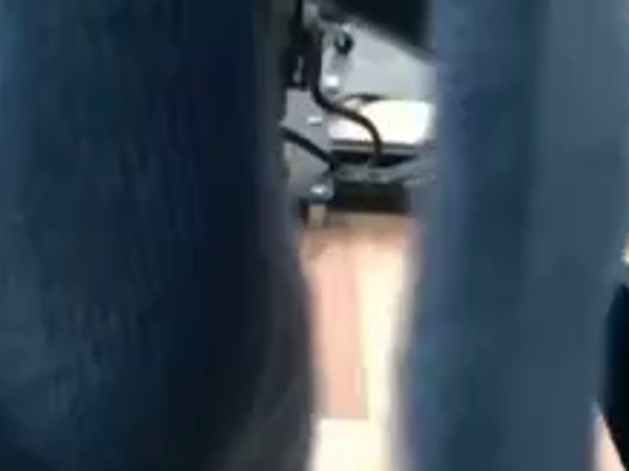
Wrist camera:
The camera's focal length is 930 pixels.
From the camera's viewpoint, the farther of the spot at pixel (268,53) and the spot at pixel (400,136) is the spot at pixel (400,136).
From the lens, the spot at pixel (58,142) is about 2.9 in away.
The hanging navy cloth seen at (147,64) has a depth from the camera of 2.8 in.
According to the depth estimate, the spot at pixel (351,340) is 22.4 in from the camera.
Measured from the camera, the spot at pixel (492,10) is 2.6 in away.
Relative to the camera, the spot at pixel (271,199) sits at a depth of 3.2 in.
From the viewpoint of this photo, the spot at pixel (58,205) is 2.9 in away.
